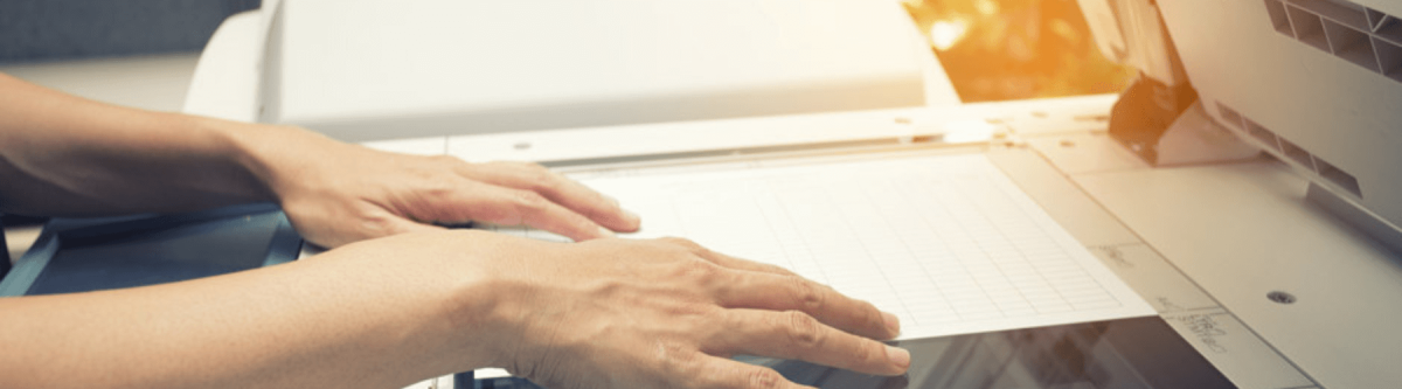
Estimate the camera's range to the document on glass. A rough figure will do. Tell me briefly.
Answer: Approximately 60 cm.
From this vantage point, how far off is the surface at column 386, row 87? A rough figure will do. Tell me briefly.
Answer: It's roughly 69 cm from the lens.
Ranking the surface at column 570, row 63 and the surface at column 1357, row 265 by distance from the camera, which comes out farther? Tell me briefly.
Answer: The surface at column 570, row 63 is deeper.
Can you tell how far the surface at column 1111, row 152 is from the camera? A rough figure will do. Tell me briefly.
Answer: Looks like 68 cm.
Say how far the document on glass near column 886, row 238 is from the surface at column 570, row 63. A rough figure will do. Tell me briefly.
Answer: Somewhere around 20 cm.
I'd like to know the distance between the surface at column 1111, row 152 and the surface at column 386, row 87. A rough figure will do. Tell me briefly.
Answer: Around 35 cm, point to point.
